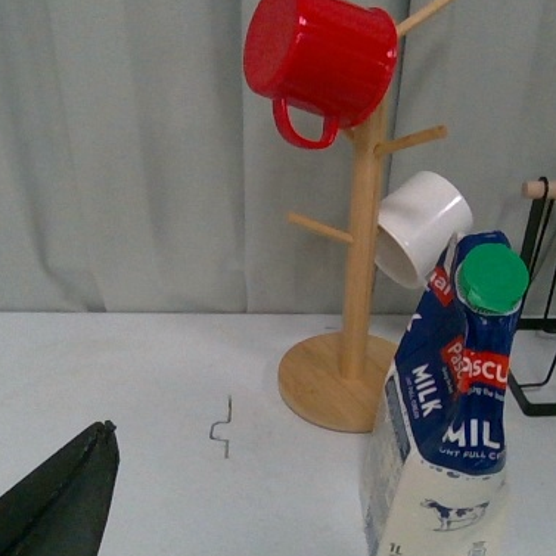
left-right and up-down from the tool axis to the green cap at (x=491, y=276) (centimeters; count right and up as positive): (7.8, -4.8)
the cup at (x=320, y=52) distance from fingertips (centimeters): 26.6
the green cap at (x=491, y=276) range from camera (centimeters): 25.7
